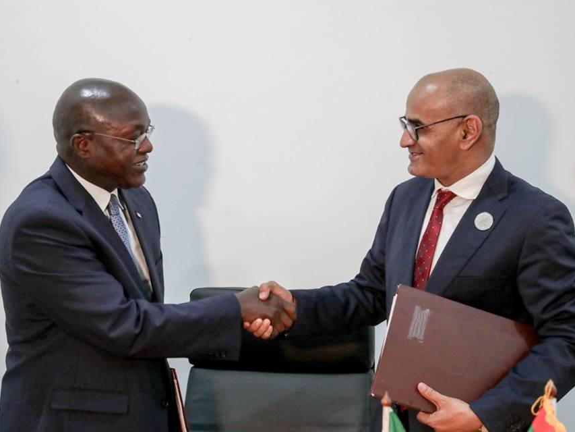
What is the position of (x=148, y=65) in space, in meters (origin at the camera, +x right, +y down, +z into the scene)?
(-0.52, -0.56, 2.75)

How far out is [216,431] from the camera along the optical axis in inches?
93.3

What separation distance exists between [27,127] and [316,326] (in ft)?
4.47

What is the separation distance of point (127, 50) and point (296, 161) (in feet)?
2.46

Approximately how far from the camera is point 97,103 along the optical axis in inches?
79.7

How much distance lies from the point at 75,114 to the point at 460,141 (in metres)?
1.06

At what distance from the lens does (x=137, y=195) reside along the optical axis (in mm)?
2350

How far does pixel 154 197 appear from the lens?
2819mm

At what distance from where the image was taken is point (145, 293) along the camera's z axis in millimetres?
2095

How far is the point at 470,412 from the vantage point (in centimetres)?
177

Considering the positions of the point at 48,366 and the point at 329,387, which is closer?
the point at 48,366

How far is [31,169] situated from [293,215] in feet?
3.34

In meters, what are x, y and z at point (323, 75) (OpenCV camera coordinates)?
(0.13, -0.52, 2.72)

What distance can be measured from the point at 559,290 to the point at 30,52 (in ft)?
6.72

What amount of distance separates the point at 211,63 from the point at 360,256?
91cm

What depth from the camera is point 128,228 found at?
2.17 metres

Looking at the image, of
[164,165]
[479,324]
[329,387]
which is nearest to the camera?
[479,324]

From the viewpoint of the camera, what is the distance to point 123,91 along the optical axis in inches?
81.8

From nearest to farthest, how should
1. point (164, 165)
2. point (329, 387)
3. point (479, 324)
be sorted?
point (479, 324) < point (329, 387) < point (164, 165)

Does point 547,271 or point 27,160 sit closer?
point 547,271

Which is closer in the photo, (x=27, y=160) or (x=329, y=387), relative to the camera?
(x=329, y=387)

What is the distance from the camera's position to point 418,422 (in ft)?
6.30

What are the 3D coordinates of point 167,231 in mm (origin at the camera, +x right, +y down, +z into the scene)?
(-462, 58, 2837)
